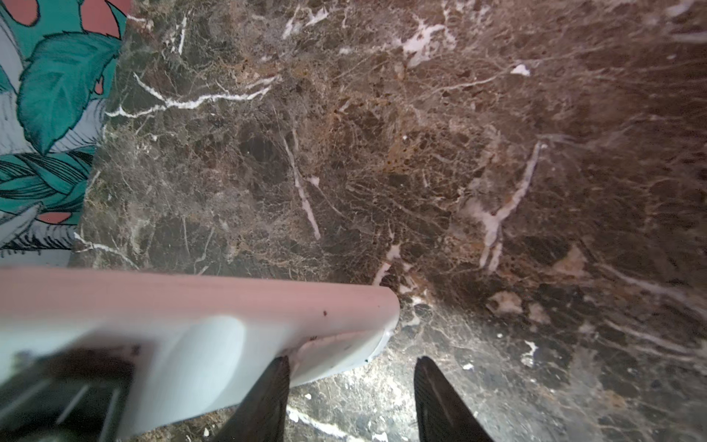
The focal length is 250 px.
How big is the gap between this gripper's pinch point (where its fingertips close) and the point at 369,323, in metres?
0.03

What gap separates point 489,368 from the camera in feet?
0.45

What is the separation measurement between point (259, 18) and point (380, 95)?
0.15 metres

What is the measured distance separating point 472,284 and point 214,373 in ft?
0.43

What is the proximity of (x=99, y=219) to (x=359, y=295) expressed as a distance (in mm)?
380

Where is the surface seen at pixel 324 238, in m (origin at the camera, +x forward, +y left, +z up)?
(0.184, 0.019, -0.006)

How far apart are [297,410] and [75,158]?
1.500 feet

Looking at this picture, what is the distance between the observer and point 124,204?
29.5 cm

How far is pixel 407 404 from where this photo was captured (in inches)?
6.02

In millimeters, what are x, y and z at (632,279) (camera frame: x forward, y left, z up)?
(116, -133, -22)

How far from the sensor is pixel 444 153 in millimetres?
154

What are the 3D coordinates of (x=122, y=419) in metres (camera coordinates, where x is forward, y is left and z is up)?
(0.064, 0.059, -0.046)

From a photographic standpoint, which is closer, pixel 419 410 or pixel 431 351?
pixel 419 410

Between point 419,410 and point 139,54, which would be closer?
point 419,410

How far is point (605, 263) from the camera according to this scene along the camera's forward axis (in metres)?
0.12

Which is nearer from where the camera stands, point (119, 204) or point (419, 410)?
point (419, 410)

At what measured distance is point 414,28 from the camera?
166 millimetres

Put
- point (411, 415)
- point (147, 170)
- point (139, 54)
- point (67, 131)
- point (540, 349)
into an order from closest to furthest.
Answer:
point (540, 349) < point (411, 415) < point (147, 170) < point (139, 54) < point (67, 131)

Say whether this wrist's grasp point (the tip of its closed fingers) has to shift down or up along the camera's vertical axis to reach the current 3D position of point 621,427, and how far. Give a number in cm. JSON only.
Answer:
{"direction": "down", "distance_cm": 3.5}

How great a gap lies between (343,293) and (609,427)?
0.14 m

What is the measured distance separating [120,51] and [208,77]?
18.4cm

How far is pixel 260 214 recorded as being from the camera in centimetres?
21.0

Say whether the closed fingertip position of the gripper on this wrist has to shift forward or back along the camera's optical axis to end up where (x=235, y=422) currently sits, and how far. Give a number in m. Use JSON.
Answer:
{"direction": "back", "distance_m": 0.032}

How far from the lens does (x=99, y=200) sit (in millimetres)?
319

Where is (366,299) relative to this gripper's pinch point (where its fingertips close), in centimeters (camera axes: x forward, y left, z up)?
(3.2, -0.9, 1.7)

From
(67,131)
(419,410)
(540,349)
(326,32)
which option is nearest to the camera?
(419,410)

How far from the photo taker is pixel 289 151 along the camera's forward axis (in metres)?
0.20
